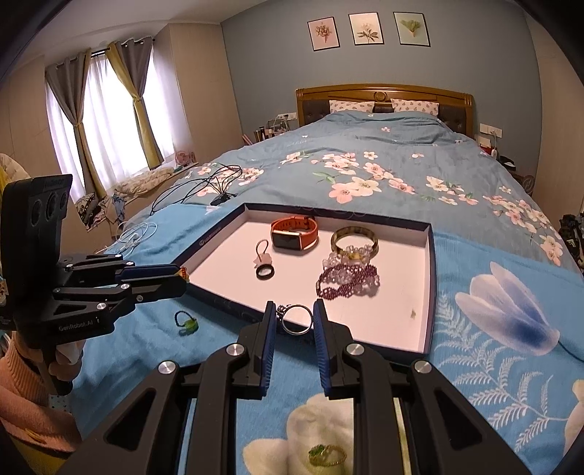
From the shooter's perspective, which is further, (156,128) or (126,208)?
(156,128)

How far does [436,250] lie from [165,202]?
3.324 feet

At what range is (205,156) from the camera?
7.723 ft

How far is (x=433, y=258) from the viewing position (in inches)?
7.97

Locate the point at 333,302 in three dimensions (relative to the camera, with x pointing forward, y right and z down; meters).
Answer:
(0.220, 0.040, 0.050)

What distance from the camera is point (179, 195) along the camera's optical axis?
0.883 m

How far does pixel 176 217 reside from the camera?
1.485ft

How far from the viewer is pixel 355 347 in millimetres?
79

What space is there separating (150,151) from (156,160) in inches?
5.03

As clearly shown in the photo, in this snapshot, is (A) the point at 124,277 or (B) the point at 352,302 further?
(B) the point at 352,302

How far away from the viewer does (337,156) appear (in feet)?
2.511

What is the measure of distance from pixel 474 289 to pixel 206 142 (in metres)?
2.799

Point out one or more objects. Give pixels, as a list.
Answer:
- dark band [186, 323]
- small knobbly setting [296, 319]

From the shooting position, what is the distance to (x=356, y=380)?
0.219ft

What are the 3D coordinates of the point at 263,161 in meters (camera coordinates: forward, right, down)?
(1.054, -0.150, -0.460)

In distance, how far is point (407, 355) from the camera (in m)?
0.135

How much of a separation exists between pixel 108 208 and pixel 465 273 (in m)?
2.328

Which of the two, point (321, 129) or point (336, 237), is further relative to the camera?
point (321, 129)
